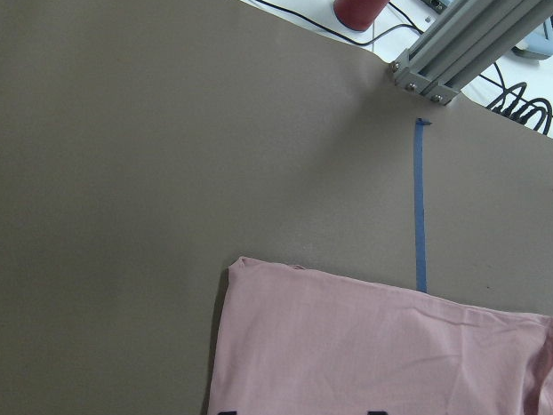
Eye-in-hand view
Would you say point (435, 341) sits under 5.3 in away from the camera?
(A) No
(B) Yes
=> A
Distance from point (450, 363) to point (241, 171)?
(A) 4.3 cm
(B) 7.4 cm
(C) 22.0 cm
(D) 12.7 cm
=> C
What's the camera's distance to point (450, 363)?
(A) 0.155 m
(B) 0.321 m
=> B
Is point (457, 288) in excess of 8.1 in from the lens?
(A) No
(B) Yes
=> B
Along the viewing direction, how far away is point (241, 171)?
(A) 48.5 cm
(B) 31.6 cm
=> B
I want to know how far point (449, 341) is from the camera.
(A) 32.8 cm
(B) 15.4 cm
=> A
